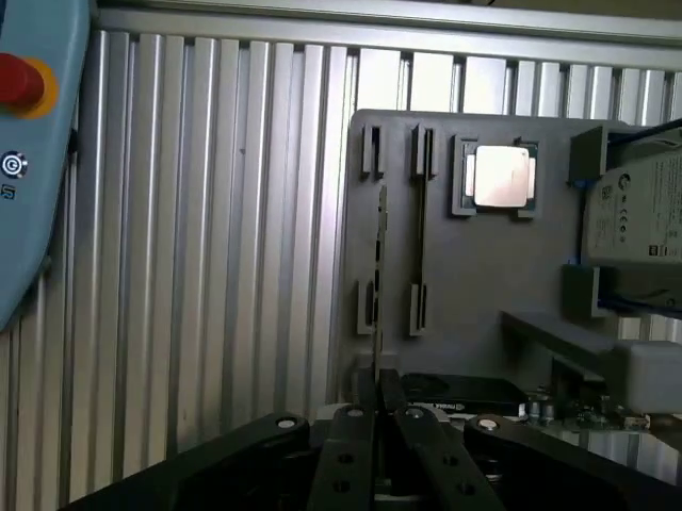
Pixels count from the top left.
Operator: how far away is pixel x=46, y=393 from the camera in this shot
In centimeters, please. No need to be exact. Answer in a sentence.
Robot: Measured from the camera, pixel x=46, y=393 is 31 centimeters away.
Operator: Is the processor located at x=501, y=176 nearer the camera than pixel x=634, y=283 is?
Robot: no
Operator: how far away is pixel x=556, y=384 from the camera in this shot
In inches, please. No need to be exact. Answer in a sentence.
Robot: Along the camera's viewing axis, pixel x=556, y=384 is 12 inches out.
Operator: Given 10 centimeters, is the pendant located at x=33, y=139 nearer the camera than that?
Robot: no
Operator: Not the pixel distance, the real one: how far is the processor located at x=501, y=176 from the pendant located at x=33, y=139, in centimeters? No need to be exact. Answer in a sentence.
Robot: The processor located at x=501, y=176 and the pendant located at x=33, y=139 sit about 31 centimeters from each other.
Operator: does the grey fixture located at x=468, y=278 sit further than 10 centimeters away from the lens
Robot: yes
